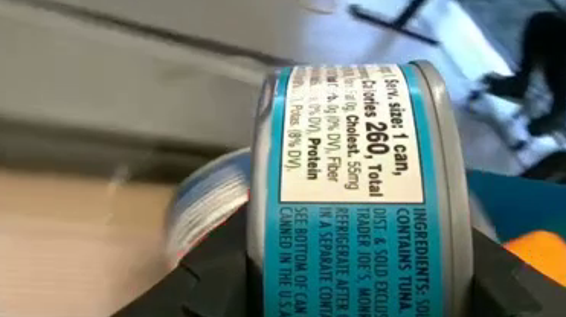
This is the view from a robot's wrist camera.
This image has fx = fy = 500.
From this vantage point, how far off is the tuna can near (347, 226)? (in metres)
0.077 m or so.
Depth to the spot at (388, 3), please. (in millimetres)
The depth is 3411 mm.
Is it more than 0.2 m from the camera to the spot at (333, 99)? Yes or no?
No.
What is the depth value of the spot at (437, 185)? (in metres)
It's about 0.080 m away.
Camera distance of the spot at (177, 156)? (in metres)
About 0.275 m.
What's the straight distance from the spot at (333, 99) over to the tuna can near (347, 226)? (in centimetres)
That's roughly 2.6 cm.
